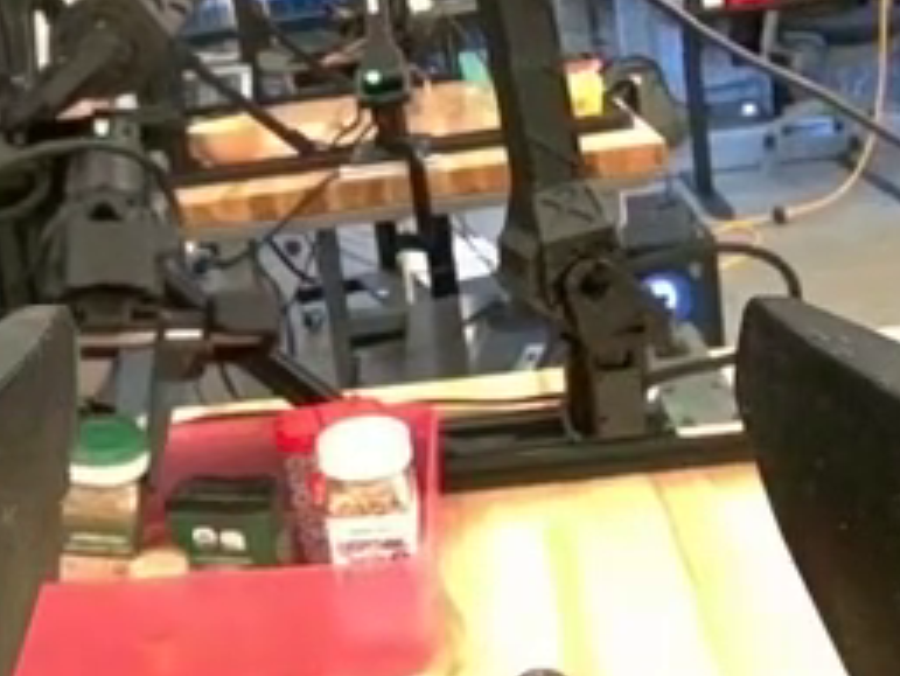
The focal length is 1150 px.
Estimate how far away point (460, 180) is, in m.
1.74
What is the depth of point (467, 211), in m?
1.77
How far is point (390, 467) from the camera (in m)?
0.55
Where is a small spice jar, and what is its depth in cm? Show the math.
Pixel: (358, 443)
Edges: (360, 417), (376, 559)
Apparent size = √((376 - 360)² + (559 - 417)²) = 143 px
Real size ≈ 6.8 cm
Distance from the camera = focal length · real size / apparent size = 1150 · 6.8 / 143 = 54.7 cm
